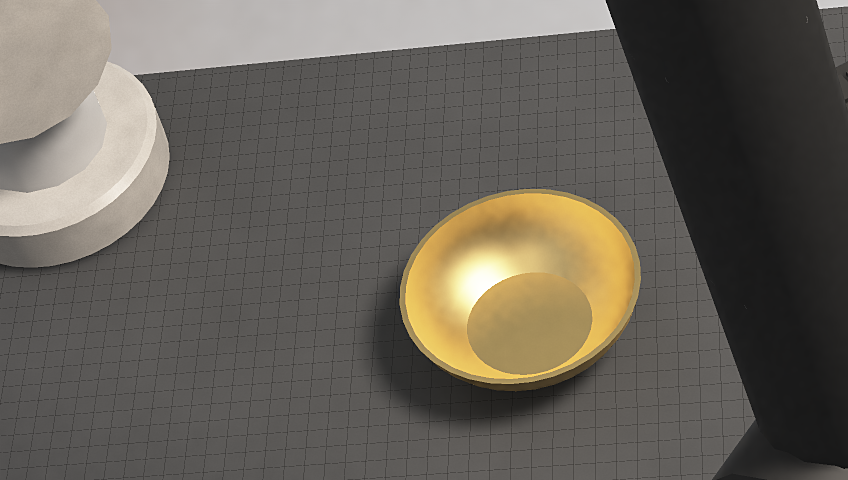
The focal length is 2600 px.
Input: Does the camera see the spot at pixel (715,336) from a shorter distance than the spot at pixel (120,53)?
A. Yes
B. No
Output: A
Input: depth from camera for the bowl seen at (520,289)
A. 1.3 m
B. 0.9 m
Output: A
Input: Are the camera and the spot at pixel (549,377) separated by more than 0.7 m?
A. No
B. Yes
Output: B
